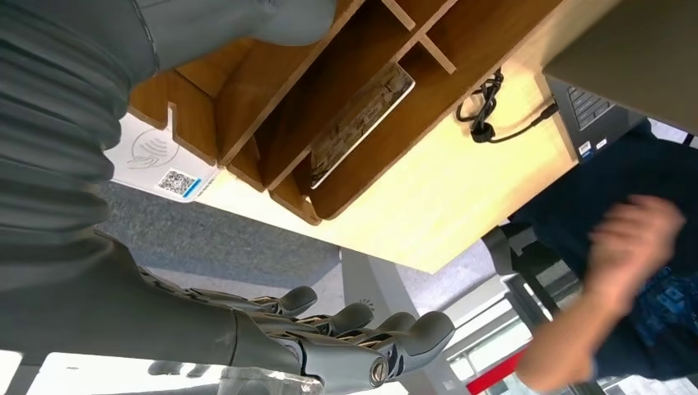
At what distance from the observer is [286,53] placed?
16.0 centimetres

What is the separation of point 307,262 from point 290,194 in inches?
70.47

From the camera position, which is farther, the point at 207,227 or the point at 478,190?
the point at 207,227

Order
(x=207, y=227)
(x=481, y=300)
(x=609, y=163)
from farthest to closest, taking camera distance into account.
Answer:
(x=481, y=300) → (x=207, y=227) → (x=609, y=163)

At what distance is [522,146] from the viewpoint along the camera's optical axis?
1.495 ft

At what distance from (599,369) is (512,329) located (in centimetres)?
372.9

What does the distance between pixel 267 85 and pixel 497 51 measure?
3.91 inches

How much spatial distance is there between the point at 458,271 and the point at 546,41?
8.847ft

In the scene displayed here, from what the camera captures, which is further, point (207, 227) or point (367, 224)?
point (207, 227)

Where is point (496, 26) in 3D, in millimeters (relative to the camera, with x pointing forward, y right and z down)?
(149, 63, -74)

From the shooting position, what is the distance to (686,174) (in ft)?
1.929

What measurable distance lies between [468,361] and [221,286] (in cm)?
334.0

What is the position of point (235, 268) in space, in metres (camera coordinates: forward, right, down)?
(1.765, -0.558, 0.333)

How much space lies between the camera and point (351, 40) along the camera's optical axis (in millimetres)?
170

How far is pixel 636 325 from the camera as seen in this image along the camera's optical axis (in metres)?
0.577

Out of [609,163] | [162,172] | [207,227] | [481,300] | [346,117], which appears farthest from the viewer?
[481,300]

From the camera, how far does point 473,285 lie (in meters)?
3.212

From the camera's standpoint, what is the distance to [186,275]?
5.454ft

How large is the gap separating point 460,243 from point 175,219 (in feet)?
3.847

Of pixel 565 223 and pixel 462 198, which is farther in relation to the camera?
pixel 565 223

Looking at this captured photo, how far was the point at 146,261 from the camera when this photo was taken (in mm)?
1499

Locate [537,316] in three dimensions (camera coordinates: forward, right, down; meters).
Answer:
(3.119, 1.686, 1.017)

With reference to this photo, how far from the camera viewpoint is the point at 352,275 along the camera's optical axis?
140.7cm
